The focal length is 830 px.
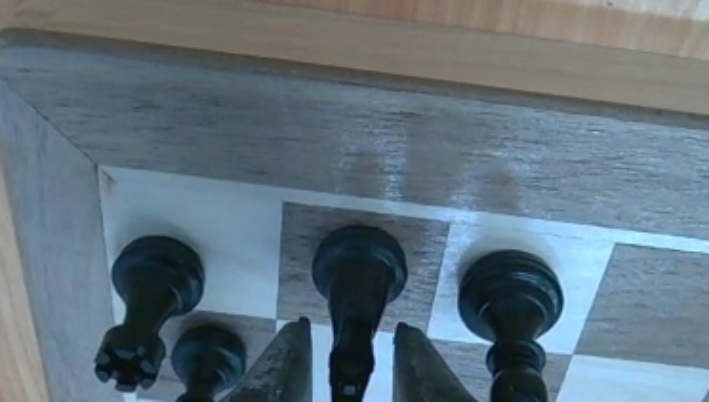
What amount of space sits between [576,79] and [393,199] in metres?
0.038

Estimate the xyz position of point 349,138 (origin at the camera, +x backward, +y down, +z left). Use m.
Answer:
(-0.141, -0.011, 0.001)

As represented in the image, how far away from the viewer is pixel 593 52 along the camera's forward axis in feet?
0.497

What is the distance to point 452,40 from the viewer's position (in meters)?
0.149

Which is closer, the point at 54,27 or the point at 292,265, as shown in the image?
the point at 54,27

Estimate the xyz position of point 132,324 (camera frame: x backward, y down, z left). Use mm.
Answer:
(-142, 22, 38)

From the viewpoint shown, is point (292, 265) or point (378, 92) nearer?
point (378, 92)

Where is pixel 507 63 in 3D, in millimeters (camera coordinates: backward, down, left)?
(-144, -24, -27)

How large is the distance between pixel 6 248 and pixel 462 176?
0.114m

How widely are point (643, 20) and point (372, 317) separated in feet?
0.240

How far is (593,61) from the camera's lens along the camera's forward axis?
14.8 cm

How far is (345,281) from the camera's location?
0.149 meters

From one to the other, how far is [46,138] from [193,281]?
3.7 centimetres

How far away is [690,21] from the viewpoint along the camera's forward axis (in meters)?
0.151

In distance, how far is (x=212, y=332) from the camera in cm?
16.9

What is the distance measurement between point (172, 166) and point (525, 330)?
6.9 centimetres

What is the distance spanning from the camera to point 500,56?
14.7 centimetres

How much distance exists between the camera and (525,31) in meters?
0.154

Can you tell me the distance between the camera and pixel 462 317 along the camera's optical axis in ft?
0.513

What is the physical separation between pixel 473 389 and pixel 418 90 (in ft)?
0.238

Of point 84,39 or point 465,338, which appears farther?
point 465,338
